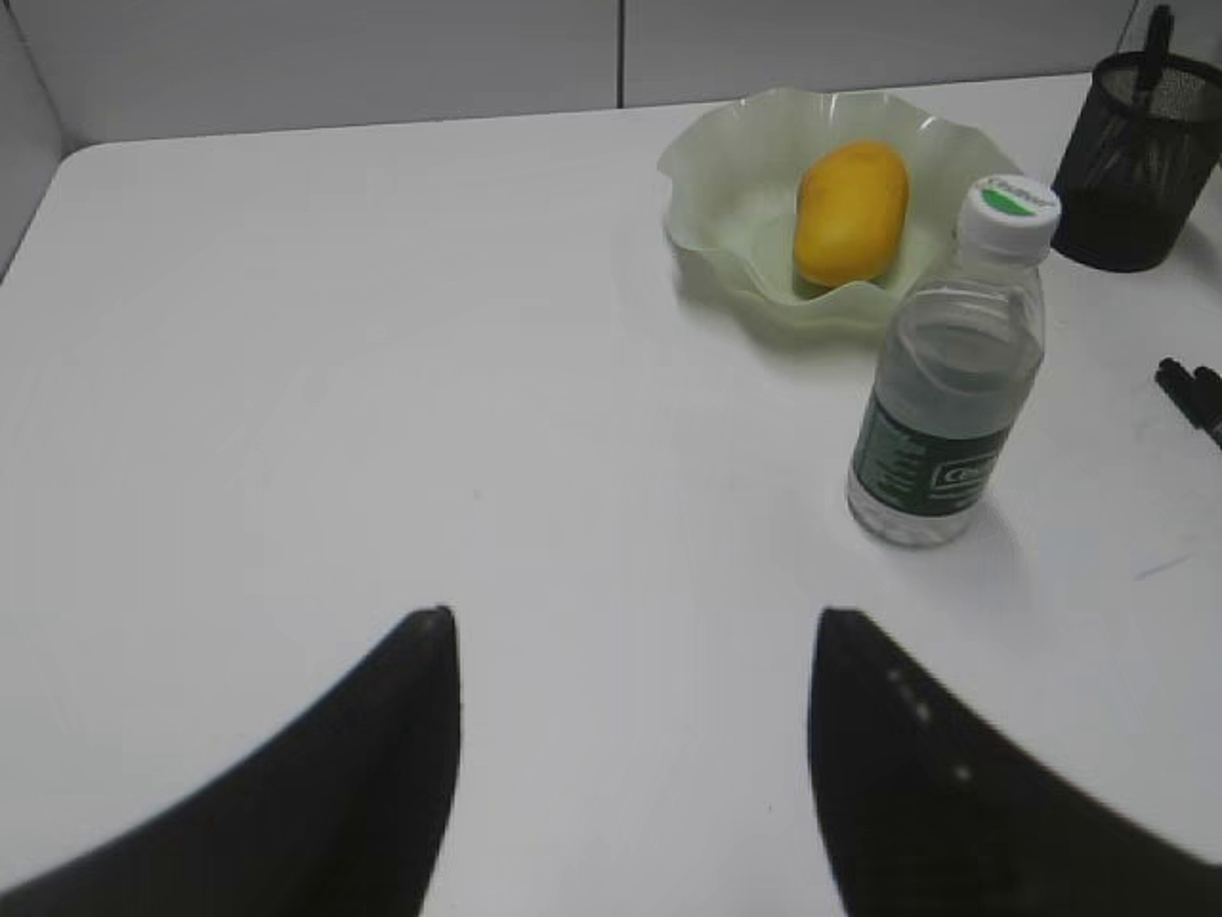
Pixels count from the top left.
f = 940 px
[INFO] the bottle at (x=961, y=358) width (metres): 0.056
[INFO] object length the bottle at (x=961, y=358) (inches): 6.5
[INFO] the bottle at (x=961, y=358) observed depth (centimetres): 35.1
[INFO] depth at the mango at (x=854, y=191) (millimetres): 536
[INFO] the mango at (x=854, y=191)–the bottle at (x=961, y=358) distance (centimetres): 21.4
